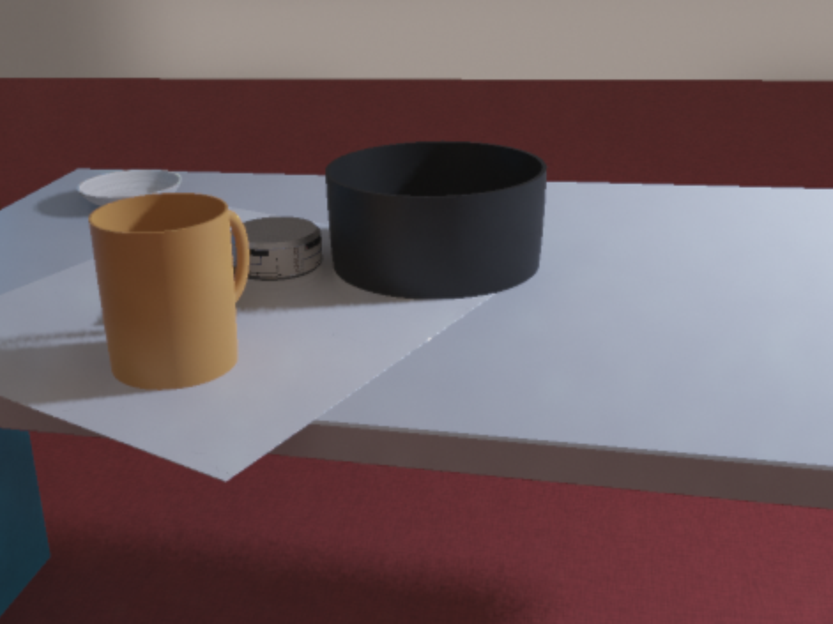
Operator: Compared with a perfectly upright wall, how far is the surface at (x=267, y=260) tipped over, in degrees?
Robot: 0
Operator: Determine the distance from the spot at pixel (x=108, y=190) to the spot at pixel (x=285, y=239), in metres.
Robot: 0.360
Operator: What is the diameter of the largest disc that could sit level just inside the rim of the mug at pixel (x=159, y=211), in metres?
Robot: 0.092
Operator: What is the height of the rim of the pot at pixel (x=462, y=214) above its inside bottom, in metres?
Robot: 0.084
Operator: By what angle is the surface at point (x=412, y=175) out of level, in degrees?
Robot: 88
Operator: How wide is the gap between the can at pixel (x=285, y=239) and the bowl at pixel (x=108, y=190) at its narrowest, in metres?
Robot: 0.186
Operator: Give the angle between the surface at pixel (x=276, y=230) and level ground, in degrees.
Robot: 0
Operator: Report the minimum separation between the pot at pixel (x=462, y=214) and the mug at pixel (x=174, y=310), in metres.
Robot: 0.103
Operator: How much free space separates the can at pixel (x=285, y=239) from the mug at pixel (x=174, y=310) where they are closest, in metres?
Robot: 0.088
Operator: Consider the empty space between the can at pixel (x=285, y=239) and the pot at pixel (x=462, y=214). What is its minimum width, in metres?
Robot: 0.008
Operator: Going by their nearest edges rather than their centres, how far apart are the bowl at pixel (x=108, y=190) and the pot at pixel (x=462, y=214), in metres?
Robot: 0.242
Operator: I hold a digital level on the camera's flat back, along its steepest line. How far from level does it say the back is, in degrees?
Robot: 67
